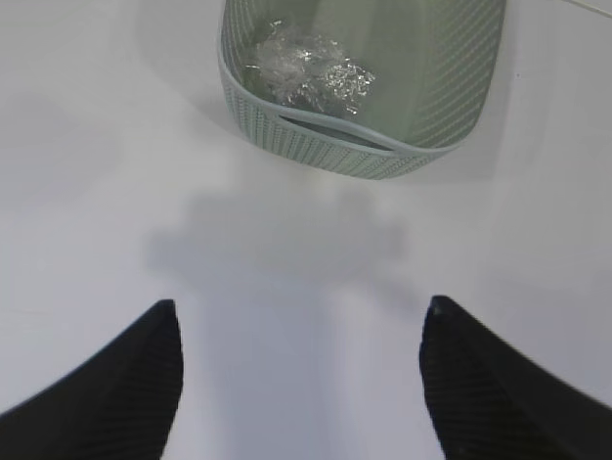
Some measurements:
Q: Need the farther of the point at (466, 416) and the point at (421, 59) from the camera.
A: point at (421, 59)
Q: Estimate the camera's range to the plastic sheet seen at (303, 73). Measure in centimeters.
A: 31.7
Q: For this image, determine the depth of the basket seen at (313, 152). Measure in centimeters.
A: 28.6
